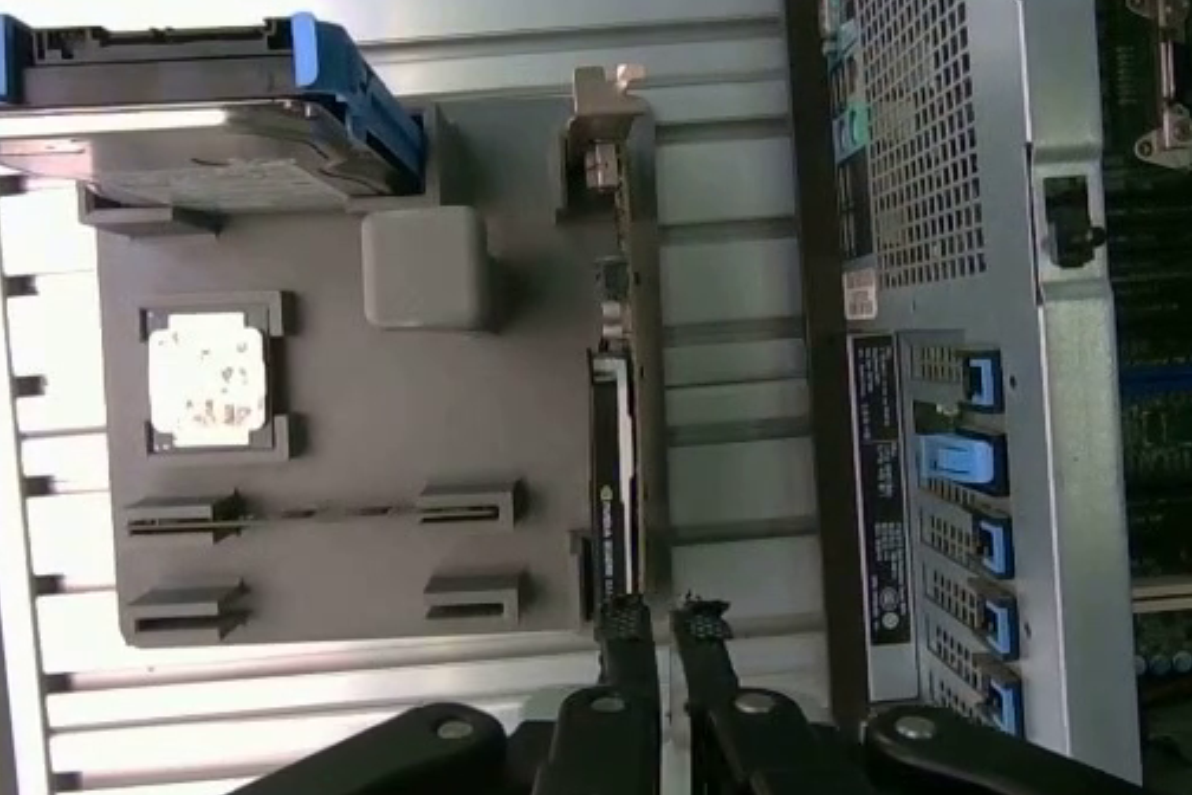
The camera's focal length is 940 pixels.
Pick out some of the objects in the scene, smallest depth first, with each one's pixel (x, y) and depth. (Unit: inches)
- gray square block: [422, 268], 8.8 in
- computer processor: [214, 375], 13.7 in

